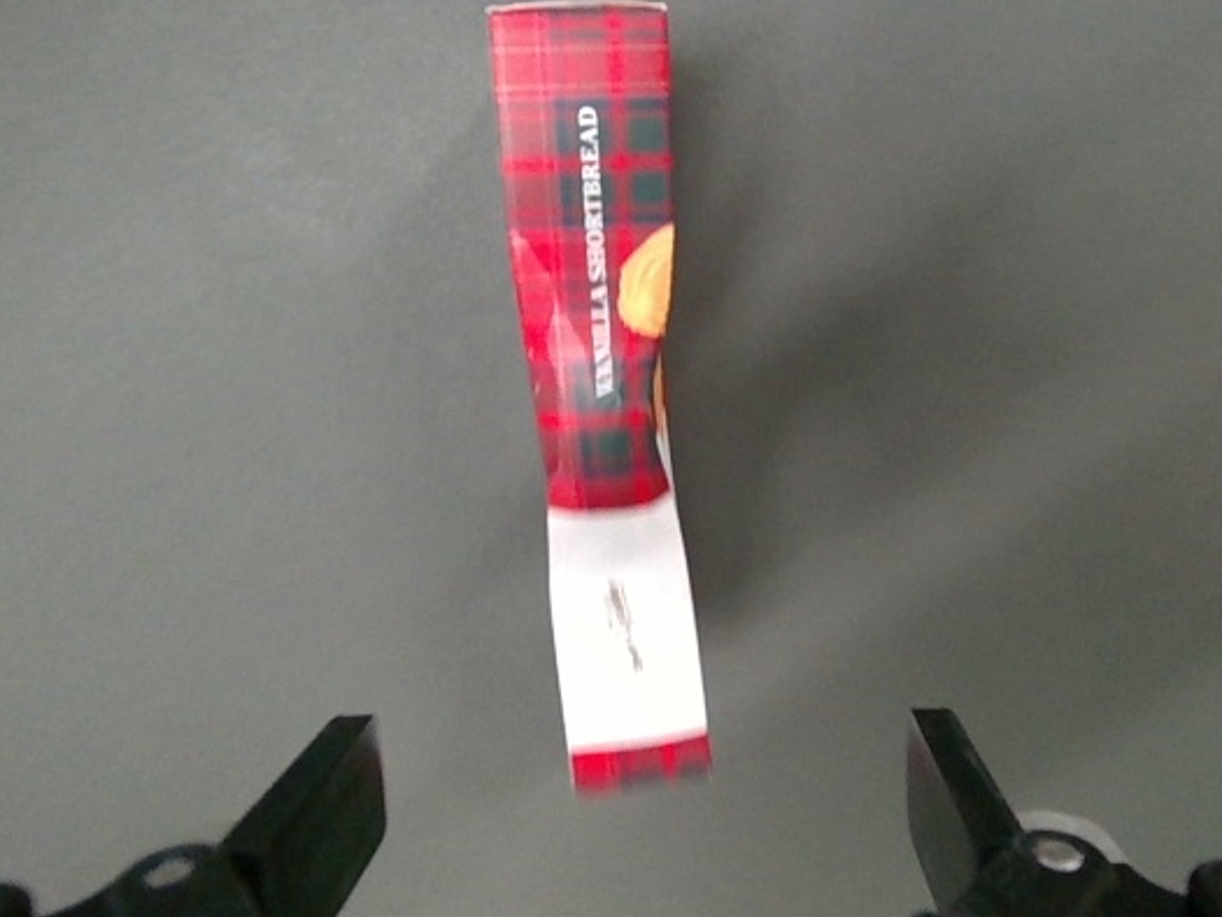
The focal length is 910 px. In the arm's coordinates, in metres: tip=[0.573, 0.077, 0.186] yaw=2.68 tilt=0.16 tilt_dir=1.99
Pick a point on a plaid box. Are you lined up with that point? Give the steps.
Plaid box: at (611, 385)
Spot straight below the gripper: (620, 548)
Offset right in the picture ≈ 0.000 m
Offset up in the picture ≈ 0.043 m
Picture right, in the arm's axes = (cos(yaw), sin(yaw)) = (cos(2.68), sin(2.68)) = (-0.895, 0.445)
Picture up, in the arm's axes = (-sin(yaw), cos(yaw)) = (-0.445, -0.895)
Move = offset right × picture right + offset up × picture up = 0.000 × (-0.895, 0.445) + 0.043 × (-0.445, -0.895) = (-0.019, -0.038) m
Target = tip + move = (0.573, 0.077) + (-0.019, -0.038) = (0.554, 0.039) m
Distance to move = √((-0.019)² + (-0.038)²) = 0.042 m
Lined up (within 0.02 m)? 0.042 ≥ 0.02, so no
